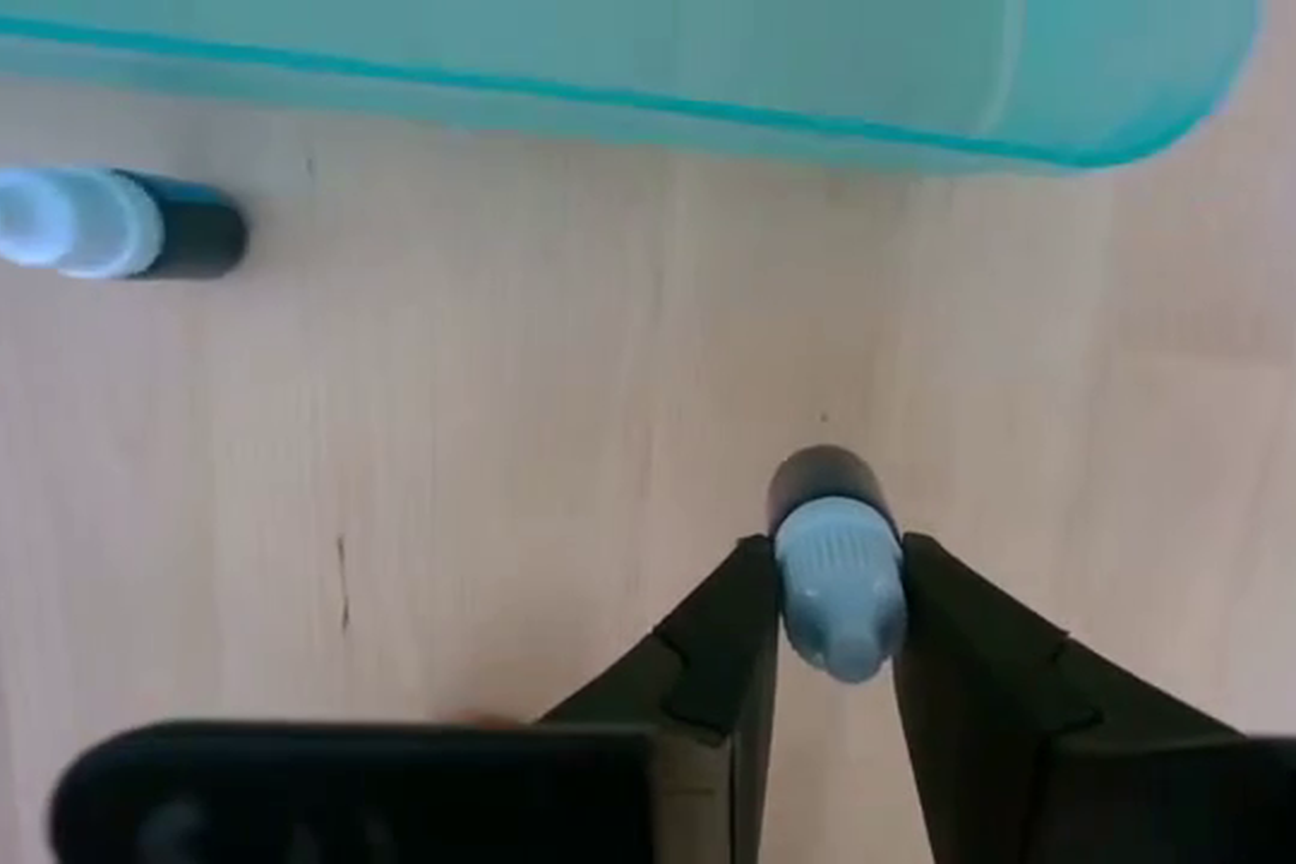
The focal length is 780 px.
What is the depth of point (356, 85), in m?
0.153
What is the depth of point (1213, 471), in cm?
18.2
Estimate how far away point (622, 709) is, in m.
0.060
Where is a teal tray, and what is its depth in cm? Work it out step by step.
Location: (704, 75)
Opposite edges: (142, 86), (1230, 86)
Size in the image = 1230 - 142 = 1088 px
Physical size ≈ 22.3 cm
Distance from the camera = focal length · physical size / size in the image = 780 · 22.3 / 1088 = 16.0 cm
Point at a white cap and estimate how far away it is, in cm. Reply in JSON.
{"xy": [102, 222], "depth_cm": 12.3}
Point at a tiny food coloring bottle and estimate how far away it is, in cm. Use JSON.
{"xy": [834, 541], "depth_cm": 9.9}
